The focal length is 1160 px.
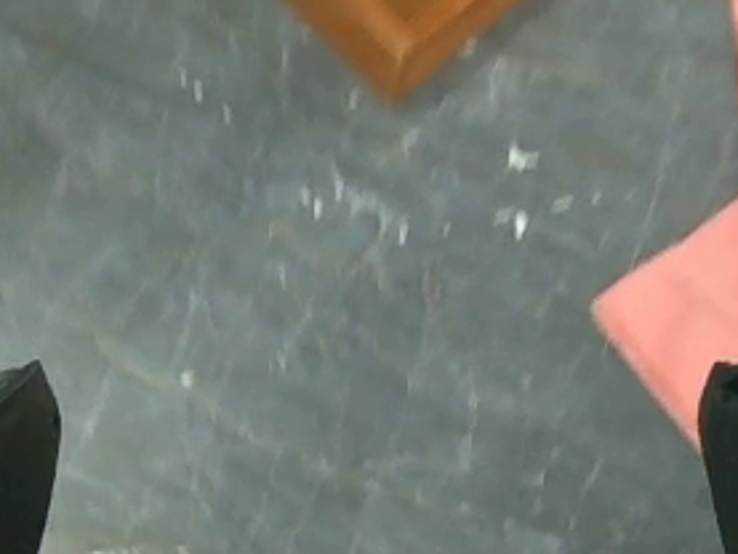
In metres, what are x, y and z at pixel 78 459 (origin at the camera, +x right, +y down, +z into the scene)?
(-0.095, 0.060, 0.382)

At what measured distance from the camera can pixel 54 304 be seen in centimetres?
39.2

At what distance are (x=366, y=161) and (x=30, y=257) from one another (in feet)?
0.397

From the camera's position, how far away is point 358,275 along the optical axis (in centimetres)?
40.3

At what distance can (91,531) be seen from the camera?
37.7cm

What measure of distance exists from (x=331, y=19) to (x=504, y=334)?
0.124 metres

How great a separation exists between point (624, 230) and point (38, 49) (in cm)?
22.0

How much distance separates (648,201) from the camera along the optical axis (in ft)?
1.369

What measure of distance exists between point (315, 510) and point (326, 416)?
0.102 feet

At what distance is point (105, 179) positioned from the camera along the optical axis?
1.323 feet

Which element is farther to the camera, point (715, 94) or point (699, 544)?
point (715, 94)

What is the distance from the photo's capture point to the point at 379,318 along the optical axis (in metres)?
0.400

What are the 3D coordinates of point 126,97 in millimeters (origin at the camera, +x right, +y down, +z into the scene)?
(-86, -64, 410)

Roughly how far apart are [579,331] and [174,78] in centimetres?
17.0

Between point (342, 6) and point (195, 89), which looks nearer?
point (342, 6)

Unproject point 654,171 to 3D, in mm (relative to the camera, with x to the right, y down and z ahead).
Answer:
(105, -39, 420)

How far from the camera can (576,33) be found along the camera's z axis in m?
0.430

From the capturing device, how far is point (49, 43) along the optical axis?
41.3 centimetres

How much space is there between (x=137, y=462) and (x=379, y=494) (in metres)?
0.081

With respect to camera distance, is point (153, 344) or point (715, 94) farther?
point (715, 94)

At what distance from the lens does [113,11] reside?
1.369ft
